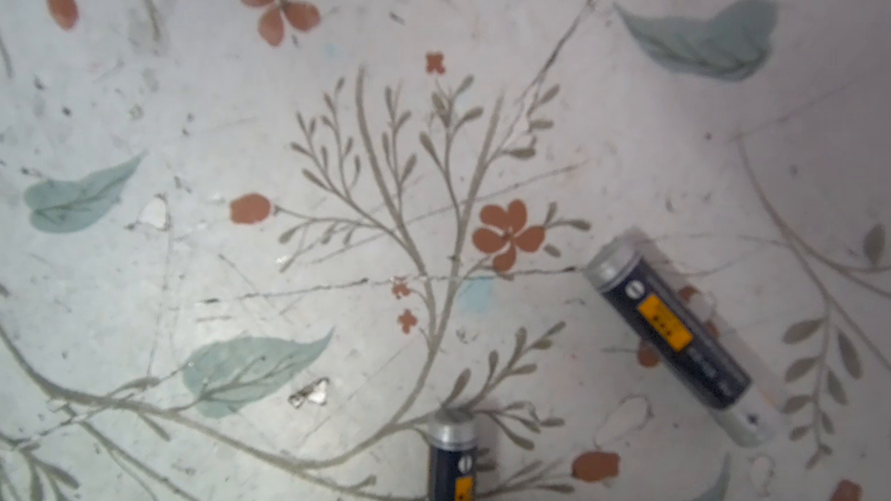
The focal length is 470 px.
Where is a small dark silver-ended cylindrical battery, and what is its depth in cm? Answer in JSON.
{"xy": [622, 274], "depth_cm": 8.1}
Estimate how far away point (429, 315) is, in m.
0.092
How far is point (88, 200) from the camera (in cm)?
9.3
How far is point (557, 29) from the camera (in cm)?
8.5
